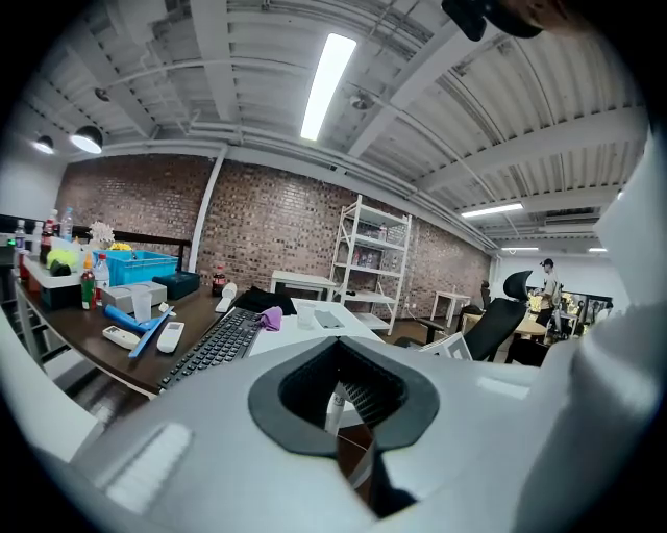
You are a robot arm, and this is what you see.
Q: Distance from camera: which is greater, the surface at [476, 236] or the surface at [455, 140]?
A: surface at [476, 236]
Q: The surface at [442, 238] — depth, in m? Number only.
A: 3.53
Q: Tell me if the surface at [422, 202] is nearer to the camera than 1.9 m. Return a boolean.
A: false
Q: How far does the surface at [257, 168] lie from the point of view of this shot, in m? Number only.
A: 2.09
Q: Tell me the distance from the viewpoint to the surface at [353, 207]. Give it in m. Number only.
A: 2.31
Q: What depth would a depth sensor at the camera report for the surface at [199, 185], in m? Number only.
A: 1.80
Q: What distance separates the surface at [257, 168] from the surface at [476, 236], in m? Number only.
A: 5.65
